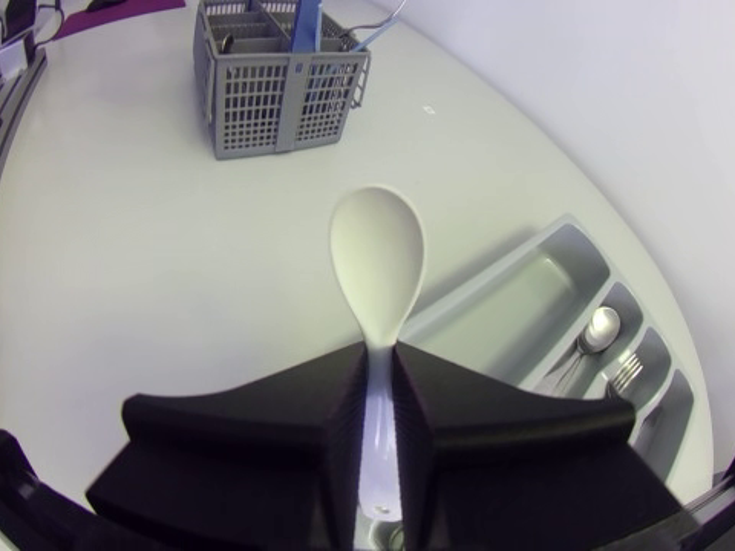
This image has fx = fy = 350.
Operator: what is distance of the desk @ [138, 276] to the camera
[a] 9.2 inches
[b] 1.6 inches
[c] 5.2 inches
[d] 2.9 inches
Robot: a
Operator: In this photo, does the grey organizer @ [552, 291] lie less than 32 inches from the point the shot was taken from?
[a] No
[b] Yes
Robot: b
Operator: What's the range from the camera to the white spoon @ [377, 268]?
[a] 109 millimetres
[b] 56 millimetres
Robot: a
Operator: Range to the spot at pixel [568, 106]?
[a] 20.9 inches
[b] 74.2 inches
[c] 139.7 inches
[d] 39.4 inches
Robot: a
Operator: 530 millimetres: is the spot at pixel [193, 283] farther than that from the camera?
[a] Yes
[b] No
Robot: b
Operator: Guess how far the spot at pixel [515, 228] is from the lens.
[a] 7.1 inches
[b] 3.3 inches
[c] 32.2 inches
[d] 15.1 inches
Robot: d
